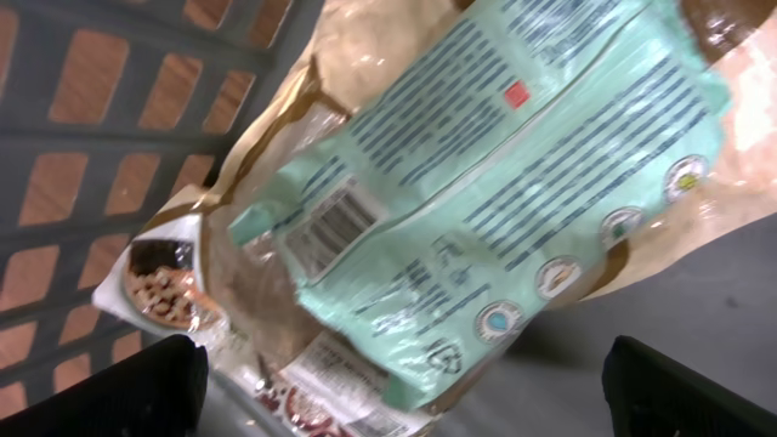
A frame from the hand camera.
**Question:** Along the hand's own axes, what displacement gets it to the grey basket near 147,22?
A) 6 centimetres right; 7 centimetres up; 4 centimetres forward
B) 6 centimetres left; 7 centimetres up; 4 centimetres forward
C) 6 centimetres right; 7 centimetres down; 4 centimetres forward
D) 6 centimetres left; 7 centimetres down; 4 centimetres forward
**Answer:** B) 6 centimetres left; 7 centimetres up; 4 centimetres forward

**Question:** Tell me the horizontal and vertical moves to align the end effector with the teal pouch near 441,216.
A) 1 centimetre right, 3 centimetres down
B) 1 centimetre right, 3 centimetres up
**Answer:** B) 1 centimetre right, 3 centimetres up

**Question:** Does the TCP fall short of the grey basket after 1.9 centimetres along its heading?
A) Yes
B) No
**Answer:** A) Yes

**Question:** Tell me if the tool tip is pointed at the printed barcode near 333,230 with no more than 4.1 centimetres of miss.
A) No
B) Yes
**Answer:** B) Yes

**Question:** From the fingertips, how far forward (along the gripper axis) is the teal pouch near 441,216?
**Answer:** 2 centimetres

